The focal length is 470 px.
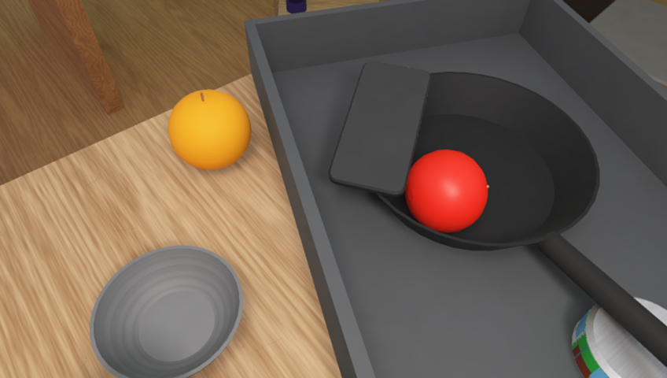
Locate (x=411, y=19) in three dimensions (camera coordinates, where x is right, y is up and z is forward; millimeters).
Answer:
(102, 220, 617)

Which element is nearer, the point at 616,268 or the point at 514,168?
the point at 616,268

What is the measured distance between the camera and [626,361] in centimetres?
34.8

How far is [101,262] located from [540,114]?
1.564 feet

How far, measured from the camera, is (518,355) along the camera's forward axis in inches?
15.16

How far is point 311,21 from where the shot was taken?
1.898 ft

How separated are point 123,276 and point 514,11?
23.28 inches

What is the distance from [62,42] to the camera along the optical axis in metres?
1.85

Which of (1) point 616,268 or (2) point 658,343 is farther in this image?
(1) point 616,268

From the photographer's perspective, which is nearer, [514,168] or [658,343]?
[658,343]

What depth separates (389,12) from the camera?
0.60 meters

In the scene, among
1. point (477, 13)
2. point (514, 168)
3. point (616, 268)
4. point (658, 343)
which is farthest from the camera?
point (477, 13)

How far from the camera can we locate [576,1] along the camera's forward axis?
211.6 centimetres

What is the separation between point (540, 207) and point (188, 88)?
5.685ft

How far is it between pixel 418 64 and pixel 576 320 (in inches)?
14.71

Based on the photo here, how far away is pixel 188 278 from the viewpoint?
1.367 feet

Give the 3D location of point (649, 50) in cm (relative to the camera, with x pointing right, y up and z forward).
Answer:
(91.6, 40.0, 137.7)

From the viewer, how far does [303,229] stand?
41.9 centimetres

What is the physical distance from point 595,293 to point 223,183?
1.169ft

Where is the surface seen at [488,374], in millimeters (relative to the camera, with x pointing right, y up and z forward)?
(122, -146, 375)

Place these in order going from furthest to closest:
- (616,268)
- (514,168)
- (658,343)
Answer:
(514,168) → (616,268) → (658,343)

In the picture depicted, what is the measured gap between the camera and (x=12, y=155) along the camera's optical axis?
1695 millimetres

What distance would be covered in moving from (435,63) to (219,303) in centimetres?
42.4
